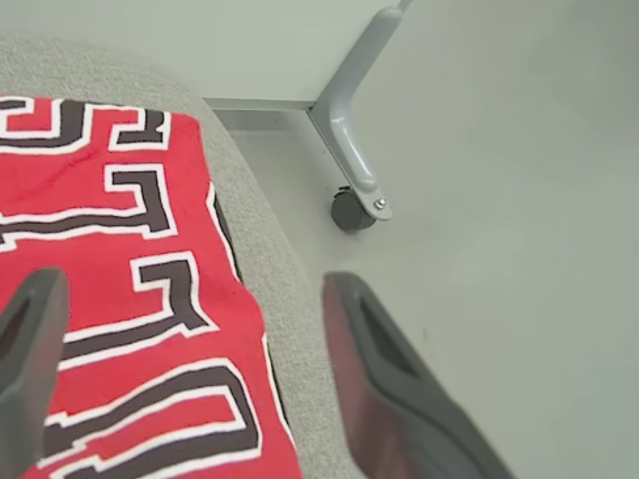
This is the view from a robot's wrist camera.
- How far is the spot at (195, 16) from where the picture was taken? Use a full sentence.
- From where the picture was taken, the spot at (195, 16) is about 66.7 cm away.
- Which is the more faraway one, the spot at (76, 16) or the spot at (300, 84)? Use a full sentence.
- Between the spot at (76, 16) and the spot at (300, 84), the object deeper in the scene is the spot at (300, 84).
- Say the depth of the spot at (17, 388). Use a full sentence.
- Relative to the camera, the spot at (17, 388) sits at a depth of 7.6 cm.
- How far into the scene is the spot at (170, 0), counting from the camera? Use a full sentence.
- The distance from the camera to the spot at (170, 0) is 63.4 cm.
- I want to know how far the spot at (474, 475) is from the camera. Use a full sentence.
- Looking through the camera, the spot at (474, 475) is about 7.5 cm away.
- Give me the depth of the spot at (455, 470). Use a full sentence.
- The spot at (455, 470) is at a depth of 7.5 cm.
